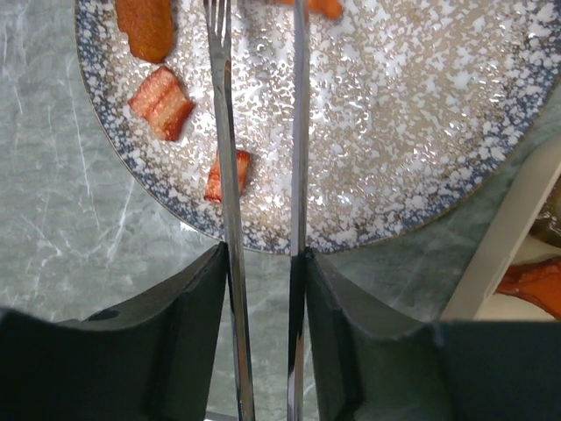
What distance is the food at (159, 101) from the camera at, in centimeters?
~21.2 cm
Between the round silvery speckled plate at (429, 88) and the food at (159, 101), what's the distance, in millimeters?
~160 mm
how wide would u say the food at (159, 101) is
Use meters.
~0.034 m
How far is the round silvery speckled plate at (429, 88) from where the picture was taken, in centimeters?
~19.1 cm
